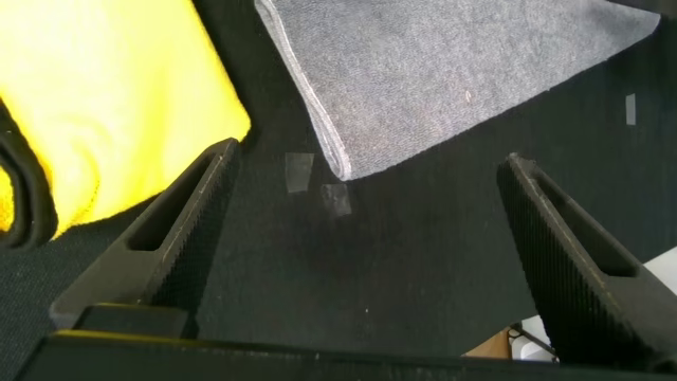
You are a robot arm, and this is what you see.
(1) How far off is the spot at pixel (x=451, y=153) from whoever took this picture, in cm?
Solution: Approximately 28.5cm.
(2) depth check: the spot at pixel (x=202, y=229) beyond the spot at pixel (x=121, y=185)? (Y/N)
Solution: N
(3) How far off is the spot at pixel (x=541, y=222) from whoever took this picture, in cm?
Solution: 9.2cm from the camera.
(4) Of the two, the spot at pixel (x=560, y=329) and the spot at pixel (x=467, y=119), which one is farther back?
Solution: The spot at pixel (x=467, y=119) is deeper.
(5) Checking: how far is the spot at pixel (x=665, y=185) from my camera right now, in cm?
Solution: It's roughly 36.6cm from the lens.
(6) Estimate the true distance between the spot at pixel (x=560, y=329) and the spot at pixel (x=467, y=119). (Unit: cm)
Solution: It comes to 21.6cm.
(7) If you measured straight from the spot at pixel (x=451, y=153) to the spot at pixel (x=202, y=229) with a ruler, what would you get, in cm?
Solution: Straight line: 23.9cm.
